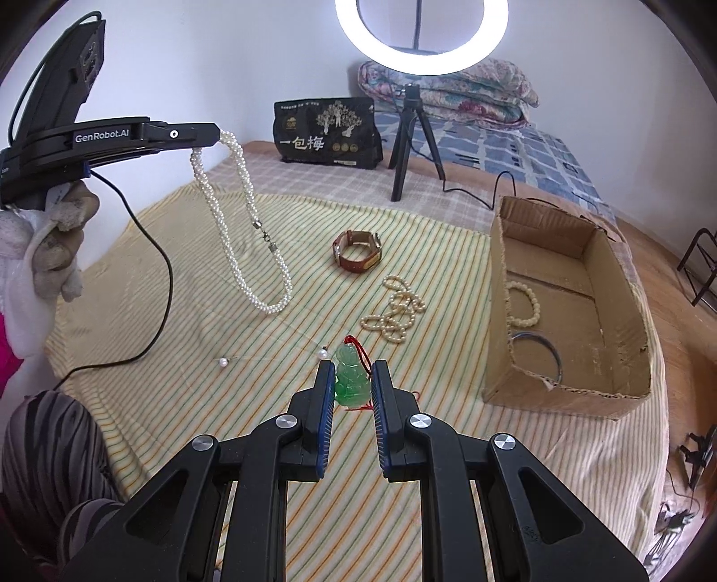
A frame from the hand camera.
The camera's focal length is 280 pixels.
farther object (pixel 201,297 | the black snack bag near 327,132): the black snack bag near 327,132
the green jade pendant near 352,378 distance from the tripod near 408,134: 39.7 centimetres
distant one of the tripod near 408,134, the green jade pendant near 352,378: the tripod
